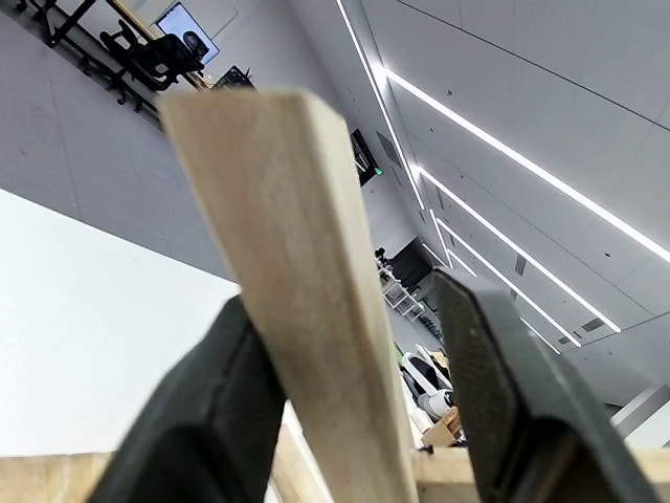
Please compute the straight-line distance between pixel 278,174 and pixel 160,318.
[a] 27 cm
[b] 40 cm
b
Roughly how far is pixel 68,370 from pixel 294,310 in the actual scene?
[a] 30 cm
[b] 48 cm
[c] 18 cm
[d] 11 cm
a
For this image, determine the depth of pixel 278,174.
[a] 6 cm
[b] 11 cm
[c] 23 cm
a
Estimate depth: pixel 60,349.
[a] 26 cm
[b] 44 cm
a
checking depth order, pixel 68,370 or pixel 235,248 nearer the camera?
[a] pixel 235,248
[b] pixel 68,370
a
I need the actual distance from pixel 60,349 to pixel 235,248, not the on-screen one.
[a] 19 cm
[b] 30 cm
b
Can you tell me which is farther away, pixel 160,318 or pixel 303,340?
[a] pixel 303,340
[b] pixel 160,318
b
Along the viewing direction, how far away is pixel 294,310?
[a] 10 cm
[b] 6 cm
b
